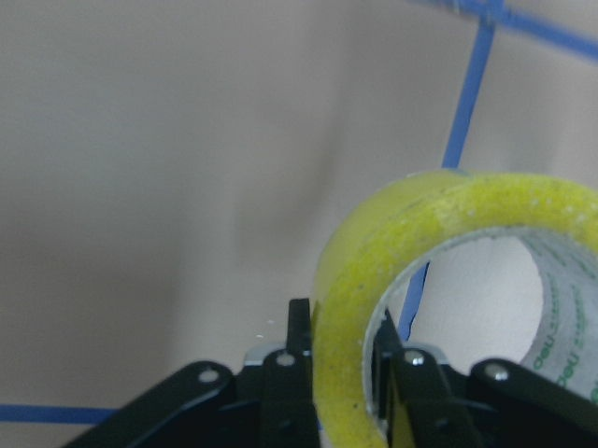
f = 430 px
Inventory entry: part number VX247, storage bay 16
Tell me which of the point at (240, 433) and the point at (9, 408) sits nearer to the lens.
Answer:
I'd say the point at (240, 433).
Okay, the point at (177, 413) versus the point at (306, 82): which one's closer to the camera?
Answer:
Closer: the point at (177, 413)
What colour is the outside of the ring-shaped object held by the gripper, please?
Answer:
The outside of the ring-shaped object is yellow.
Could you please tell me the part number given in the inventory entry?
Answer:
VX247
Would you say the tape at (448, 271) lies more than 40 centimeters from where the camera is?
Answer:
No.
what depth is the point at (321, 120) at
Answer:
I'd estimate 24.3 centimeters.
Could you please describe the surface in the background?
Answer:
A pale surface with blue lines
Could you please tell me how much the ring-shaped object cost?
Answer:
The photo can't show its price.
